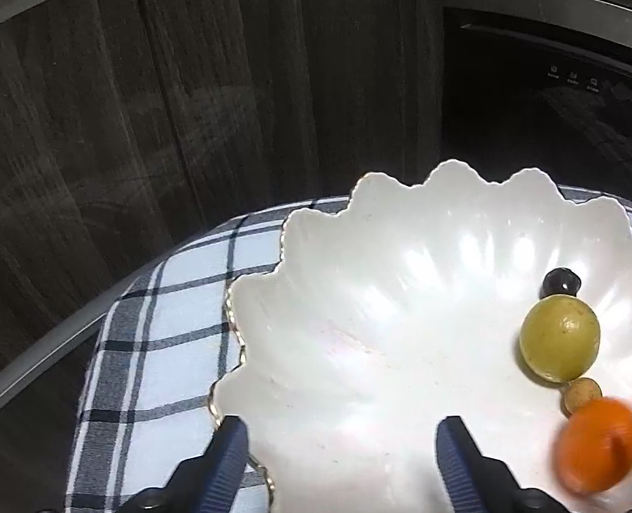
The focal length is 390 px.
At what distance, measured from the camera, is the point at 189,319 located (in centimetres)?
26.4

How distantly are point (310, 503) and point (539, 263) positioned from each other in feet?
0.715

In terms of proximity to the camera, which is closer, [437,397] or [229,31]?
[437,397]

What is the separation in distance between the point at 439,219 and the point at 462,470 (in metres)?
0.197

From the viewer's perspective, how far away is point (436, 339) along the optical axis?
0.223 metres

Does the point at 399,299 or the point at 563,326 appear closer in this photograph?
the point at 563,326

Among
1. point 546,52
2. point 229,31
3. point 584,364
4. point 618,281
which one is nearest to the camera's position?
point 584,364

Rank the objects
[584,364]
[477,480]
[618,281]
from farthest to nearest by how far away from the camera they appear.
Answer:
[618,281] > [584,364] > [477,480]

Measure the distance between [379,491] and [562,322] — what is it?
0.125 metres

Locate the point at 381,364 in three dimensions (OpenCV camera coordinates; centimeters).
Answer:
(3.7, 6.1, 21.2)

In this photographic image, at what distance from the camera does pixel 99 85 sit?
0.965ft

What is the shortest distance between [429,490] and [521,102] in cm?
50.4

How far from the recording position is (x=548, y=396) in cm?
17.8

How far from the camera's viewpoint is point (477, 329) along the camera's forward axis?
8.83 inches

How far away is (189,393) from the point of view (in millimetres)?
214

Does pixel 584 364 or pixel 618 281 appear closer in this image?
pixel 584 364

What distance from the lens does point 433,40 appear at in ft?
1.670

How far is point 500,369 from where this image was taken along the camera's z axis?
7.82 inches

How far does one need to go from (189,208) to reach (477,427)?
36.3 centimetres

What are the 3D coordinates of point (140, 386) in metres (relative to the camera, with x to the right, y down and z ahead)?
(-0.114, 0.078, 0.220)

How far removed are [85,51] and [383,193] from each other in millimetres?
291

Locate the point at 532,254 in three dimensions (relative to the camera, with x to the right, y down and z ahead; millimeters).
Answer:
(151, -6, 244)

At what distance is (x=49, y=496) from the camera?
0.386 meters
